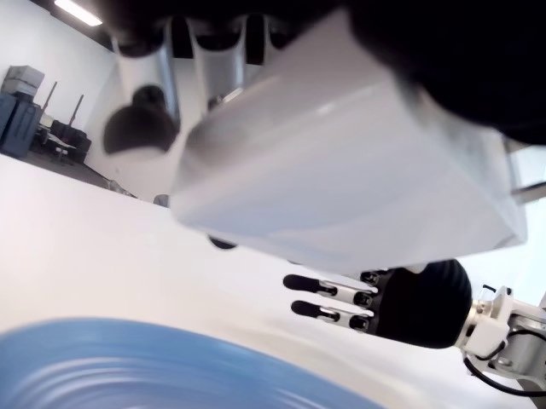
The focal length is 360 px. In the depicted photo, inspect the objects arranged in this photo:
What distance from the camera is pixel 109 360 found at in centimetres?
11.4

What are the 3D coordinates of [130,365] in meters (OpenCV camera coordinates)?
(-0.055, 0.062, 0.119)

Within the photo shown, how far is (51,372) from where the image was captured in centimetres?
8.8

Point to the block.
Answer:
[341,170]

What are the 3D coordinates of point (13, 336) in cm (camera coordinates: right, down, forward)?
(-8.4, 4.2, 8.2)

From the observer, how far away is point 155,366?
12.6 centimetres

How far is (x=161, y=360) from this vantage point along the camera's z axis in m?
0.131

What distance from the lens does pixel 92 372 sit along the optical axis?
10.3 centimetres

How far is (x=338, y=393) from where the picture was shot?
14.4cm

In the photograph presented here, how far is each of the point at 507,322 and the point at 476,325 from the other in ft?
0.094

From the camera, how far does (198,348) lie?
146 millimetres

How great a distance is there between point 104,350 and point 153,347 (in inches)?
0.93

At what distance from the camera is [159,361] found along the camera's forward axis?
0.130 m

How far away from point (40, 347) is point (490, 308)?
260mm
